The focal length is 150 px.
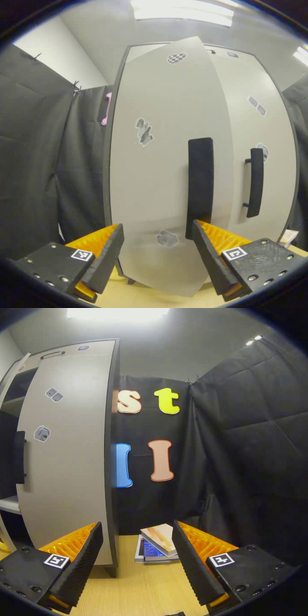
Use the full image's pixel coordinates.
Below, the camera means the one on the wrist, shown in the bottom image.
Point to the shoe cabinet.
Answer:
(100,357)

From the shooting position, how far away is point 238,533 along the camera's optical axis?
2.000 feet

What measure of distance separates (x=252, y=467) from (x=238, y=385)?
1.685 ft

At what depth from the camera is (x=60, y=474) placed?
0.275 meters

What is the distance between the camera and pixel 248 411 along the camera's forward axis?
1.858 ft

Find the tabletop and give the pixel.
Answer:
(136, 591)

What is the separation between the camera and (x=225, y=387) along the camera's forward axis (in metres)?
0.701

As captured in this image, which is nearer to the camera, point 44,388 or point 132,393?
point 44,388

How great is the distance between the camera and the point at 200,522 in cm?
92.4

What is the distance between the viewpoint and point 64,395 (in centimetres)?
27.0

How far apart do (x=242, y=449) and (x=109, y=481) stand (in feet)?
2.158

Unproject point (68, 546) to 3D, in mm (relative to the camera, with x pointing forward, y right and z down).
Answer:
(80, -66, 77)

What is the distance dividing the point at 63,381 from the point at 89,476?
30.0 cm

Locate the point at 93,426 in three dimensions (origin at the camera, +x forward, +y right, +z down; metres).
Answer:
(0.309, -0.142, -0.096)

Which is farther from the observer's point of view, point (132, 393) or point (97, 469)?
point (132, 393)

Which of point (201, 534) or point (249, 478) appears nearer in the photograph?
point (201, 534)

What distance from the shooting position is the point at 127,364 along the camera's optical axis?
0.912 metres

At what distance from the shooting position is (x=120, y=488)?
0.819 meters

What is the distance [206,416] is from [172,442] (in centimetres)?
32.6
